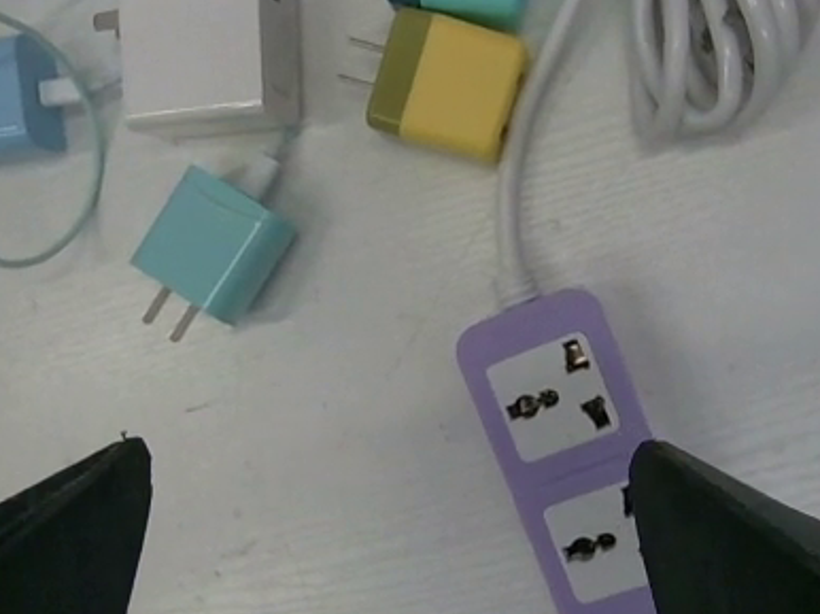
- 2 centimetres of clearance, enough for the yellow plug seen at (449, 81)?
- No
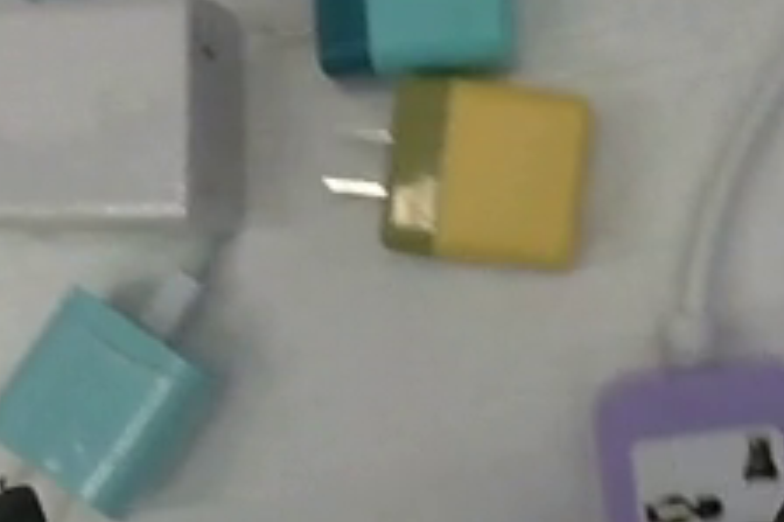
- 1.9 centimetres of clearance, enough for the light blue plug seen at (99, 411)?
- No
